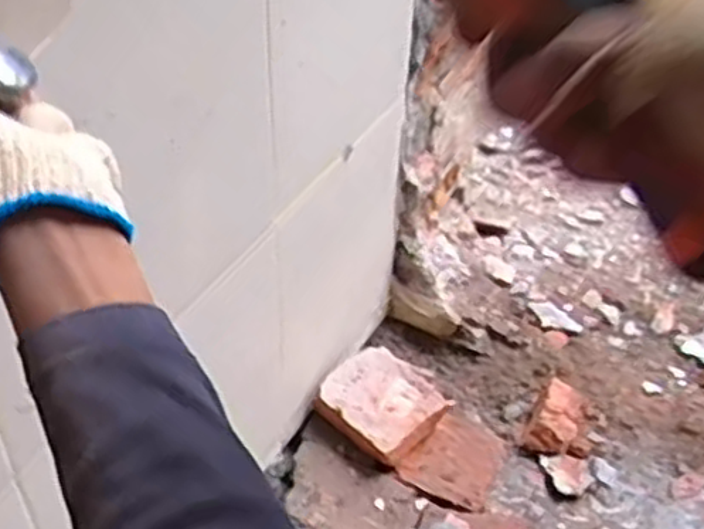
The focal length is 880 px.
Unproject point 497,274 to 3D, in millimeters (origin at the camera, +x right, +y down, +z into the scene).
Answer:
(187, 15, 1184)

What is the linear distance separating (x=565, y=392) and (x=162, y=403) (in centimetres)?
82.2

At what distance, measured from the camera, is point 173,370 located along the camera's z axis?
320 millimetres

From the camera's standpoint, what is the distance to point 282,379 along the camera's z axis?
100.1 centimetres

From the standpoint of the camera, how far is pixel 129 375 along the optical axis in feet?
1.014

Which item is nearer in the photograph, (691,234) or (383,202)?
(691,234)

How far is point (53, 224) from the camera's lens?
0.326 metres

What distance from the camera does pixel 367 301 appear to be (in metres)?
1.102

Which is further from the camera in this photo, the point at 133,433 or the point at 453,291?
the point at 453,291

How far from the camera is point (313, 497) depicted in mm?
953

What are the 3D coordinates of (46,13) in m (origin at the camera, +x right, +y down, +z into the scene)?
(-0.167, -0.137, 0.476)

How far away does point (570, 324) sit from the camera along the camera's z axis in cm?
117.5

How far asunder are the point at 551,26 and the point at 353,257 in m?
0.800

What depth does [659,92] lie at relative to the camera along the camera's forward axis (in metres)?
0.245

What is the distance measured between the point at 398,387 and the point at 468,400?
0.155 m

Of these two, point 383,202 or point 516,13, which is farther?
point 383,202

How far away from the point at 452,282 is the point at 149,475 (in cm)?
87.6

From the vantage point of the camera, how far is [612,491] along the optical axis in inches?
40.39

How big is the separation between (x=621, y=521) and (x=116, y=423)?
2.703ft

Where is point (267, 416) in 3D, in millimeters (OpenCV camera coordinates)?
(-99, 176, 1014)

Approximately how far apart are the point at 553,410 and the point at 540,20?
845 mm

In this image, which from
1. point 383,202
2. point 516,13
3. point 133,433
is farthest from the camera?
point 383,202

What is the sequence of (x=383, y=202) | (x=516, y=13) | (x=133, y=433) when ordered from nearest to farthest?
(x=516, y=13) < (x=133, y=433) < (x=383, y=202)
